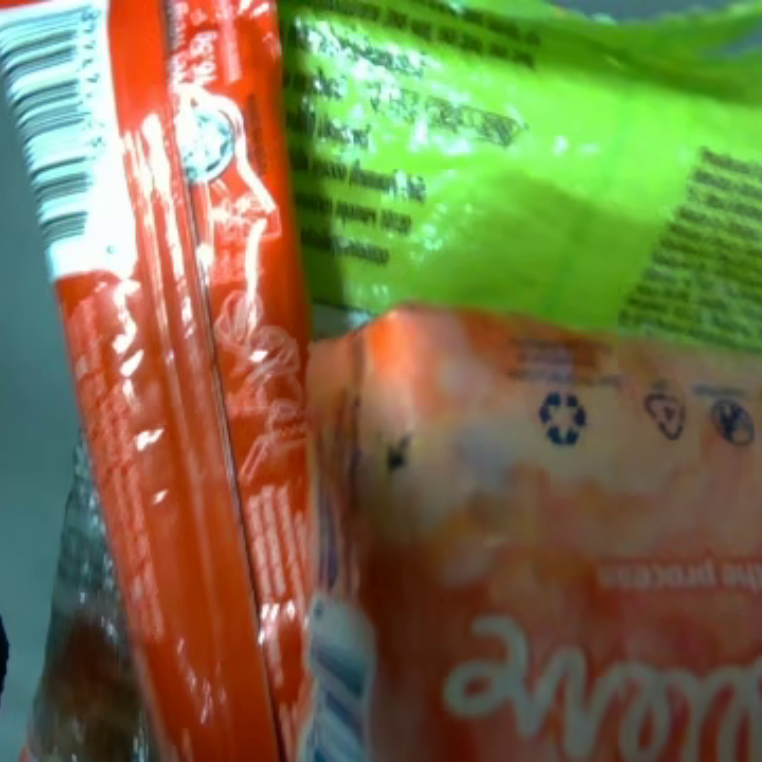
Operator: Putting the green packet seen at (754, 223) into the spot the black barcode seen at (34, 32) currently occupies means moving it which way in the image, right or left?
Robot: left
Operator: If the robot exchanged the positions of the green packet seen at (754, 223) and the orange packet seen at (147, 117), would the orange packet seen at (147, 117) appear on the left or right of the green packet seen at (754, 223)?
Robot: right
